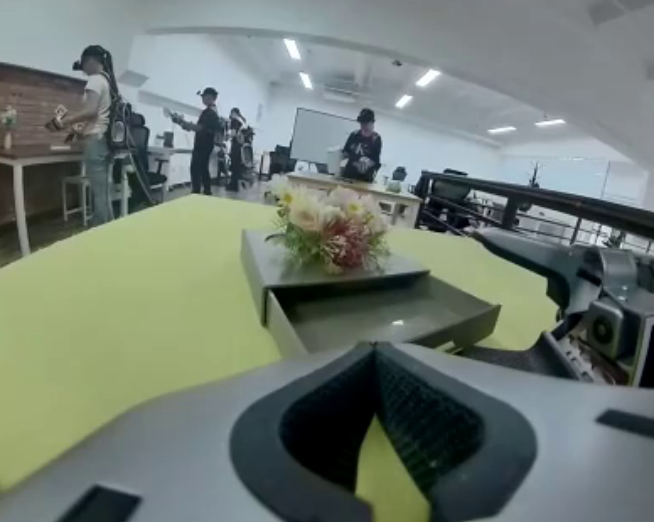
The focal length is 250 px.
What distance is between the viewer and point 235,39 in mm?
3436

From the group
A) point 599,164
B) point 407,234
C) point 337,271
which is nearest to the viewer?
point 337,271

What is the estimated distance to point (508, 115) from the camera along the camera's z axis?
390.6 cm

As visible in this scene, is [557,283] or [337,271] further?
[337,271]

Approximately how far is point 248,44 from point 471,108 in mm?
4611

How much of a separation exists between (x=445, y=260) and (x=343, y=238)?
14.60 inches

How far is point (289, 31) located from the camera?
6.108 ft

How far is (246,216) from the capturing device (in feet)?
2.08

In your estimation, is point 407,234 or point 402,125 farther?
point 402,125

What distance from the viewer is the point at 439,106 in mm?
4214

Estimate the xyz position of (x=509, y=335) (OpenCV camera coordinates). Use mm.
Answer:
(241, 110, 290)

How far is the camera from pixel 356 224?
31.2 centimetres

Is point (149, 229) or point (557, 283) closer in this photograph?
point (557, 283)

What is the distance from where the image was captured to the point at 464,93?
3908 mm

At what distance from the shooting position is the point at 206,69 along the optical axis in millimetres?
3303

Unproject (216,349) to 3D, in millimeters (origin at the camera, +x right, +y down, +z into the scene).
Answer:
(-101, 81, 227)

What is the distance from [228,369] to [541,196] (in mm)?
1205

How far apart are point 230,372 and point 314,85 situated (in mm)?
5823

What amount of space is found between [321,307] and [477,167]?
562.8cm

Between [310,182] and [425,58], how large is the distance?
169.2 cm

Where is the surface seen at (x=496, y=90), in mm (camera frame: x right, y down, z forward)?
(1751, -1780, 1927)

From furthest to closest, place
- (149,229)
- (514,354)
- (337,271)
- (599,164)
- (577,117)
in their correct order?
1. (599,164)
2. (577,117)
3. (149,229)
4. (337,271)
5. (514,354)

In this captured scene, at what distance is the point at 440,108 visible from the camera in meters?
4.23
